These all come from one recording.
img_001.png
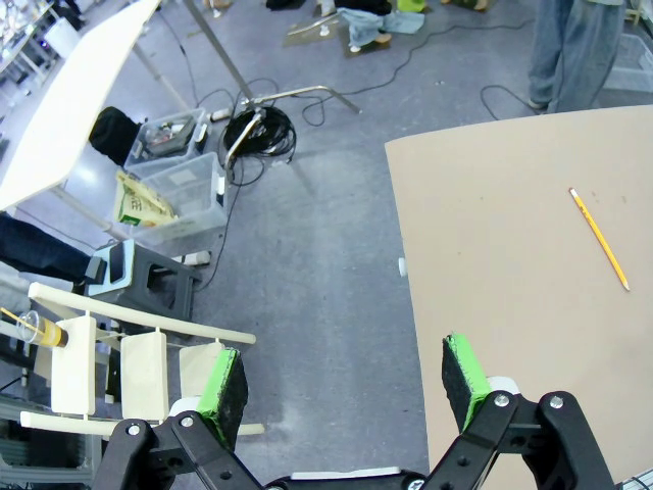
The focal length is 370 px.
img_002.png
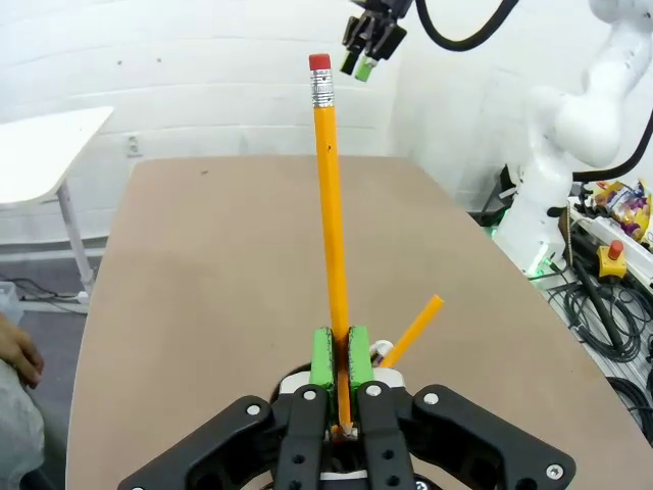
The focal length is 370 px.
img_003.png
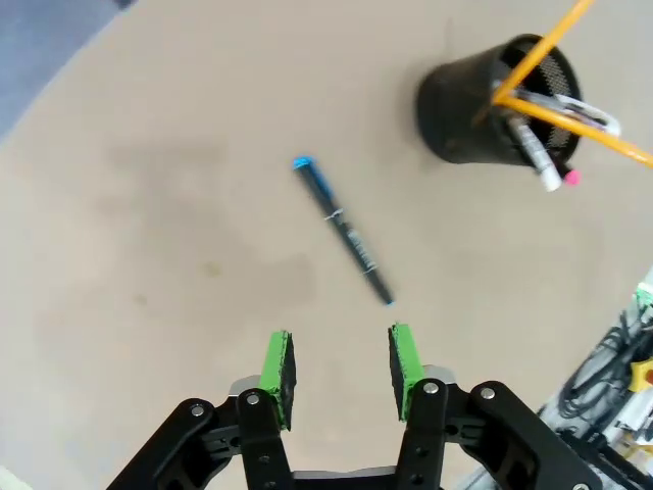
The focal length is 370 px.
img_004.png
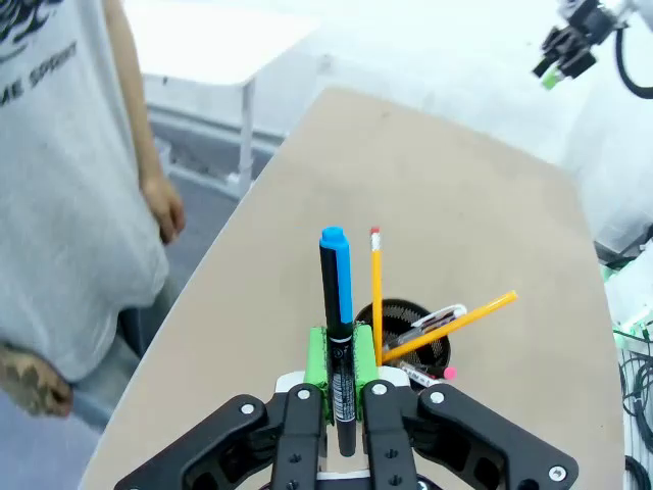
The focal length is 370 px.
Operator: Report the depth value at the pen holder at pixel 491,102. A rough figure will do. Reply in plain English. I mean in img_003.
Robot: The distance between the camera and the pen holder at pixel 491,102 comes out to 18 centimetres.
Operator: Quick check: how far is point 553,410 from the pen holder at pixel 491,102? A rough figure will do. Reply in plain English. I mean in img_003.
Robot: The distance separating point 553,410 and the pen holder at pixel 491,102 is roughly 74 centimetres.
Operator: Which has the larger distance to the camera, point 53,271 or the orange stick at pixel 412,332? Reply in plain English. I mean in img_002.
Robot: Of point 53,271 and the orange stick at pixel 412,332, the one with the larger depth is point 53,271.
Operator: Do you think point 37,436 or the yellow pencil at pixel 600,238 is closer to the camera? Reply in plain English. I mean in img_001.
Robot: In the depth comparison of point 37,436 and the yellow pencil at pixel 600,238, the closer one is the yellow pencil at pixel 600,238.
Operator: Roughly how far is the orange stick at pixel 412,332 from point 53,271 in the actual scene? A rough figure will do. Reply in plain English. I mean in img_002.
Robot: From the orange stick at pixel 412,332 to point 53,271 it is 199 centimetres.
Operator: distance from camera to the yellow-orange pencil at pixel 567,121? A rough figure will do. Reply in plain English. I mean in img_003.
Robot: The depth of the yellow-orange pencil at pixel 567,121 is 19 centimetres.
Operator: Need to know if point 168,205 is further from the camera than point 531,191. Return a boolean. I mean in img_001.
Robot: True
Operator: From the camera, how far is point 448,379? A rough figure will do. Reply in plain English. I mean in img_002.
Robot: Relative to the camera, point 448,379 sits at a depth of 35 centimetres.
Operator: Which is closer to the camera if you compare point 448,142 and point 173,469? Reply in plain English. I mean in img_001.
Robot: Point 448,142 and point 173,469 differ in depth, and the closer of them is point 173,469.
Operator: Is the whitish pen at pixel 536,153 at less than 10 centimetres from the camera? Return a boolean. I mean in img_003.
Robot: False
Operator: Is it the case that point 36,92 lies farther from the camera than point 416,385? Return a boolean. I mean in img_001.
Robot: True
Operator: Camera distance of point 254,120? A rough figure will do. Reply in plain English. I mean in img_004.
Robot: The camera is separated from point 254,120 by 198 centimetres.
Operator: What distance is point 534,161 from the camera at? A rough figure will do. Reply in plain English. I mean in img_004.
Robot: As far as I can tell, point 534,161 is 71 centimetres from the camera.
